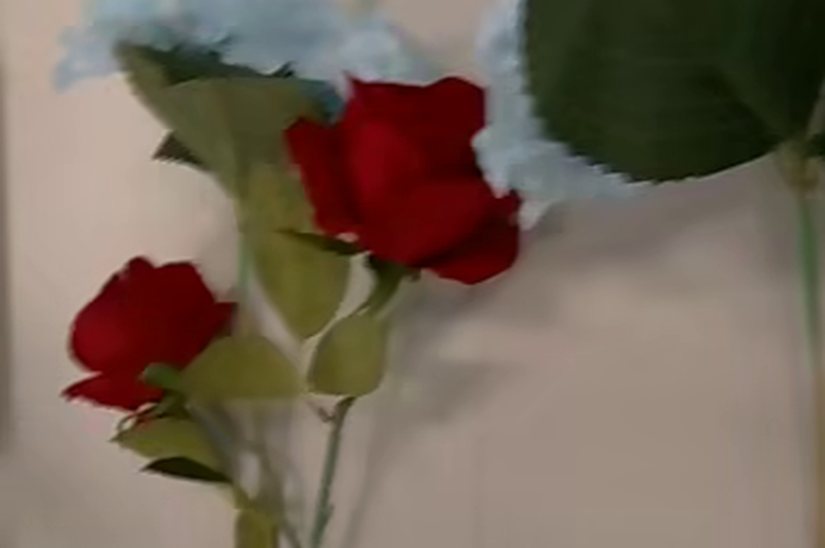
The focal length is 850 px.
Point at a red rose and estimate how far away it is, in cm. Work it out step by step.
Location: (398, 171)
Edge pixels: (375, 85), (433, 270)
Size in the image = sqrt((433 - 375)^2 + (270 - 85)^2) = 194 px
True size: about 6.9 cm
Depth = focal length * true size / size in the image = 850 * 6.9 / 194 = 30.2 cm
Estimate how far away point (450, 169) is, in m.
0.29
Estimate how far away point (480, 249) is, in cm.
31.1
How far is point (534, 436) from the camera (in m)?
0.34
